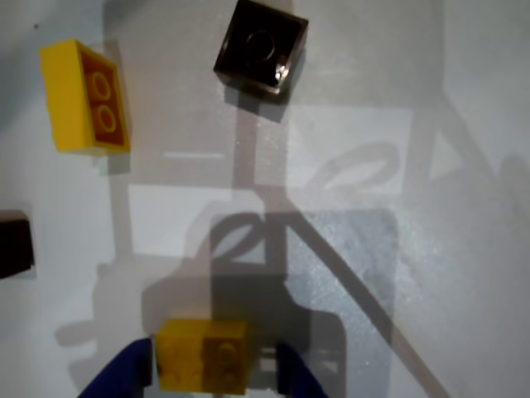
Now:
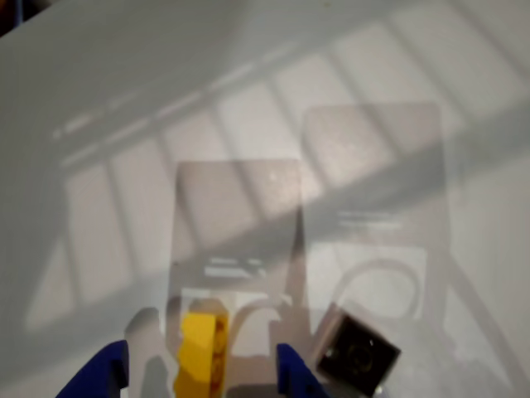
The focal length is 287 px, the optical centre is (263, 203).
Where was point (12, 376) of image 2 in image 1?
out of view
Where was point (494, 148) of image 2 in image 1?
out of view
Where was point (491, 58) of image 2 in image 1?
out of view
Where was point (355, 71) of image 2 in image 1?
out of view
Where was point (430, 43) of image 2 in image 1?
out of view
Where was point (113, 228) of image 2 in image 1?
out of view
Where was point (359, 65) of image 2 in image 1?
out of view
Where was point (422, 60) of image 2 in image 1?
out of view
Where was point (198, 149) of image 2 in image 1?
out of view
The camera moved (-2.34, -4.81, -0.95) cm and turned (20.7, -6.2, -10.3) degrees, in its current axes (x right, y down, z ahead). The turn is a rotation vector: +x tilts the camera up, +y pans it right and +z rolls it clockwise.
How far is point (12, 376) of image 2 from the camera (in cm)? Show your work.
Match in image 1: out of view, so can't triangulate
Depth by eye ~ 11.3 cm
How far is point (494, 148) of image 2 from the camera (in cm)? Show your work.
Match in image 1: out of view, so can't triangulate
Depth by eye ~ 9.3 cm
